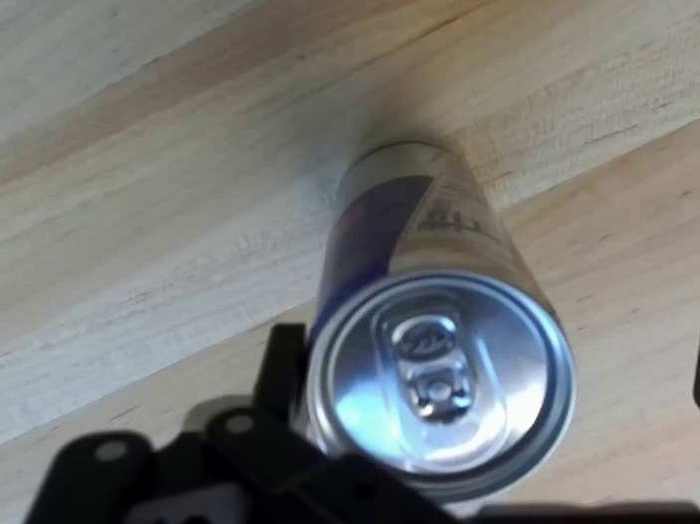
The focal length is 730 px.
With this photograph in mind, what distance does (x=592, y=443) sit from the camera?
11.56 inches

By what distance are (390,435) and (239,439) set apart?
42 mm

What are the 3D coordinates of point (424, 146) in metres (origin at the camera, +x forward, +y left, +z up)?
(0.246, -0.025, 0.039)

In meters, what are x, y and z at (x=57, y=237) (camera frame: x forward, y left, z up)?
(0.269, 0.107, 0.009)

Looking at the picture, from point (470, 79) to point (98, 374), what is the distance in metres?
0.18

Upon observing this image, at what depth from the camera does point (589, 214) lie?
10.30 inches

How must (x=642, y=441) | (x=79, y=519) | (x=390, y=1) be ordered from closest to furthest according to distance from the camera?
(x=79, y=519), (x=390, y=1), (x=642, y=441)

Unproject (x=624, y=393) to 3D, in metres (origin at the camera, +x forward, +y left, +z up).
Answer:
(0.285, -0.108, -0.052)

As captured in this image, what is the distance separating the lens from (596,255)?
0.27m

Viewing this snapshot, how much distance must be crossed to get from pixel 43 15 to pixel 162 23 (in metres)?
0.04

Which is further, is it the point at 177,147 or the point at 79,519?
the point at 177,147

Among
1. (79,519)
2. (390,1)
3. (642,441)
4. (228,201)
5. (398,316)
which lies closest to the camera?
(79,519)

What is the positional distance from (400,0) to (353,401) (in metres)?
0.15

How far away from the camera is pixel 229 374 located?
0.29 meters

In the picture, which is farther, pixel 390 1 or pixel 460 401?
pixel 390 1

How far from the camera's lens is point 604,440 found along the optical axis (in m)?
0.29

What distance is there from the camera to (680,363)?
0.919 ft

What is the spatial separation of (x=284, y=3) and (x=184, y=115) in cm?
5.1

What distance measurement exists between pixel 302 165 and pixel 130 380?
111 millimetres

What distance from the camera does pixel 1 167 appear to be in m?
0.26

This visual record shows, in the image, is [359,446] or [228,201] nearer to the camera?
[359,446]

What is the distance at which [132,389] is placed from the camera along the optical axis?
0.951ft

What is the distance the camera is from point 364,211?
184mm
